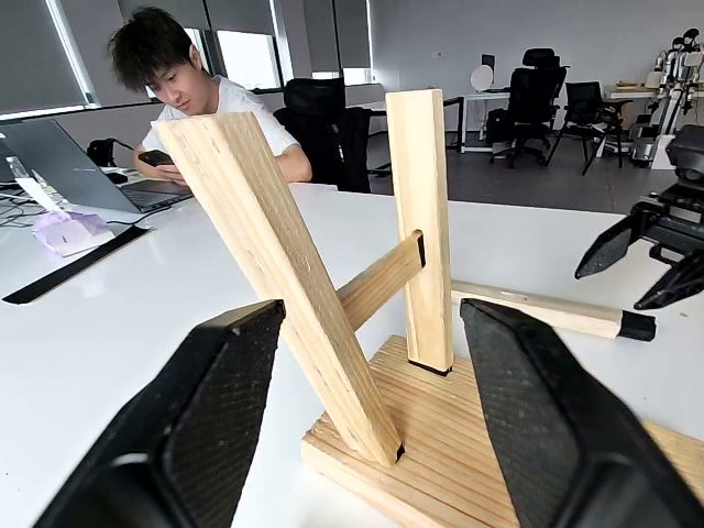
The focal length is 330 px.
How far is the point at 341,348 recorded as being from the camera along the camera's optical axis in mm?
166

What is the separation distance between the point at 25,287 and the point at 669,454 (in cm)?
80.6

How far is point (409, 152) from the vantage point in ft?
0.736

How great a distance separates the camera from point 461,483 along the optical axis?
0.681 ft

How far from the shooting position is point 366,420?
19.1 cm

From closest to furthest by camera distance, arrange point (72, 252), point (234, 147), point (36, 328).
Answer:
point (234, 147), point (36, 328), point (72, 252)

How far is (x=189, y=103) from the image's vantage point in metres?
0.983

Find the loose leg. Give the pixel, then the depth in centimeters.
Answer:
[551,310], 35.2 centimeters

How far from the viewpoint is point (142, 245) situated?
64.9 cm

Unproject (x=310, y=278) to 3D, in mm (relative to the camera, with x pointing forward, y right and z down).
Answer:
(144, -22, -3)

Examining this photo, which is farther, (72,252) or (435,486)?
(72,252)

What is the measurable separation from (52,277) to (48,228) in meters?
0.116

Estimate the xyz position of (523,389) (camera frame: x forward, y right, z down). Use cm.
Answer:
(6.5, 3.1, 2.0)

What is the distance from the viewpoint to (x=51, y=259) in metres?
0.615

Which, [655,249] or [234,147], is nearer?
[234,147]

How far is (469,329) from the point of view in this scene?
0.095 metres

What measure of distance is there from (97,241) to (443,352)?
2.280 feet

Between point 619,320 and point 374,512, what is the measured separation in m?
0.291
